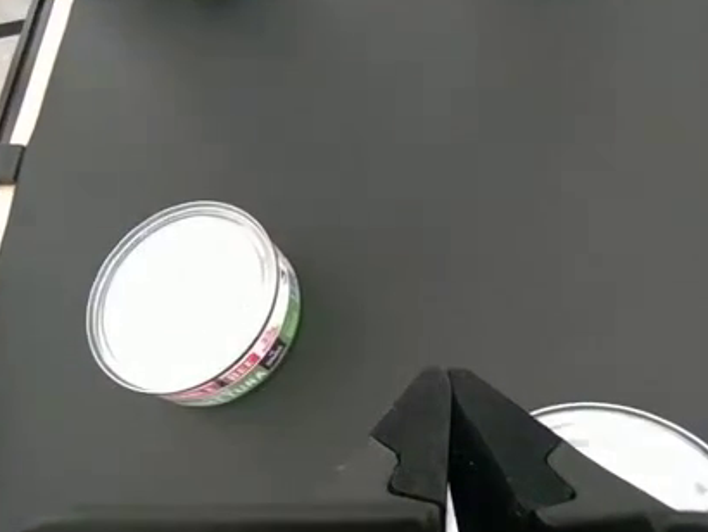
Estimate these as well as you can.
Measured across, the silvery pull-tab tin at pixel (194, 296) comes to 8.1 centimetres.
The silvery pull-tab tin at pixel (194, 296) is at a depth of 22.8 centimetres.
